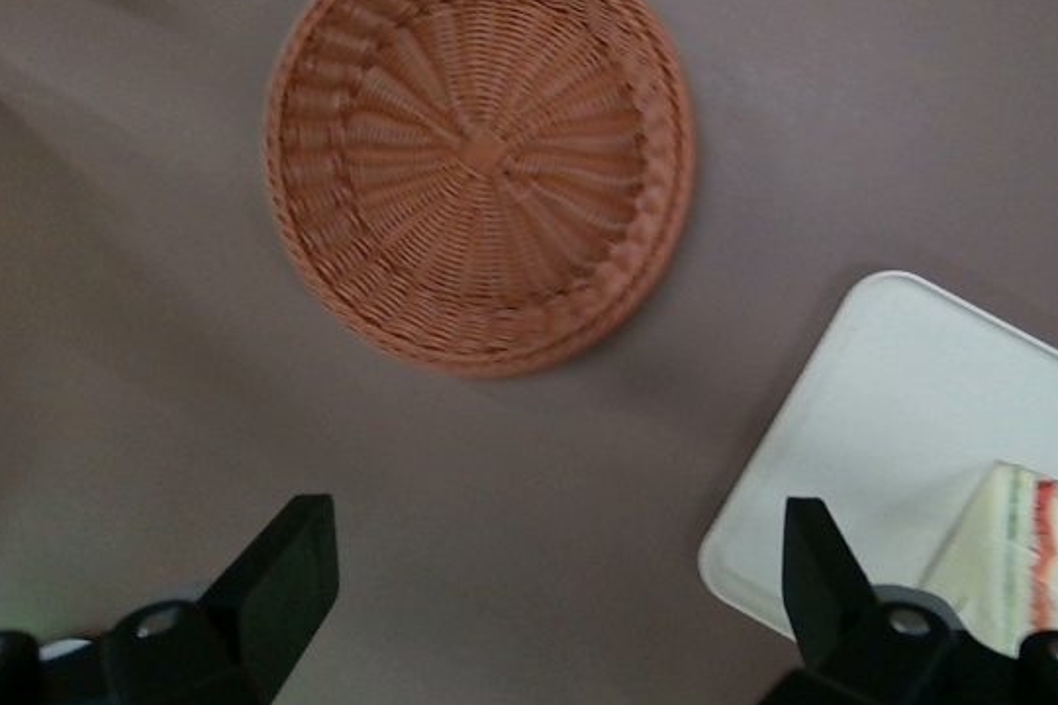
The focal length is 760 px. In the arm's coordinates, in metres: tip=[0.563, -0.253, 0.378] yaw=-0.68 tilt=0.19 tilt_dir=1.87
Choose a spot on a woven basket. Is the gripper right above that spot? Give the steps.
Woven basket: pixel (480, 155)
Where the gripper would land: (686, 304)
Gap right in the image ≈ -0.142 m
Gap up in the image ≈ 0.105 m
Image right, in the arm's axes = (cos(yaw), sin(yaw)) = (cos(-0.68), sin(-0.68)) = (0.778, -0.629)
Image up, in the arm's axes = (-sin(yaw), cos(yaw)) = (0.629, 0.778)
Move = gap right × image right + gap up × image up = -0.142 × (0.778, -0.629) + 0.105 × (0.629, 0.778) = (-0.044, 0.171) m
Goal = tip + move = (0.563, -0.253) + (-0.044, 0.171) = (0.519, -0.082) m
Length of the move = √((-0.044)² + 0.171²) = 0.177 m
Lined up (within 0.02 m)? 0.177 ≥ 0.02, so no
